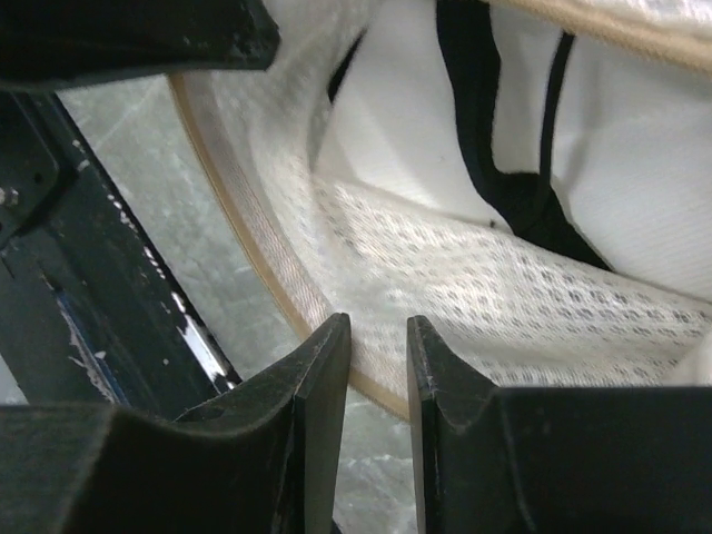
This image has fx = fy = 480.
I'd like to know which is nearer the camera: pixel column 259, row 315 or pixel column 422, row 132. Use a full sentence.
Comparing pixel column 259, row 315 and pixel column 422, row 132, the smaller distance from the camera belongs to pixel column 422, row 132.
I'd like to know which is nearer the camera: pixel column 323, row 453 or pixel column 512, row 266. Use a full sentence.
Comparing pixel column 323, row 453 and pixel column 512, row 266, the smaller distance from the camera belongs to pixel column 323, row 453.
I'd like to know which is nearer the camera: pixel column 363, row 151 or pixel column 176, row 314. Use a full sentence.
Comparing pixel column 363, row 151 and pixel column 176, row 314, the smaller distance from the camera belongs to pixel column 363, row 151.
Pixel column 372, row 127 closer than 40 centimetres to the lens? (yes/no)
Yes.
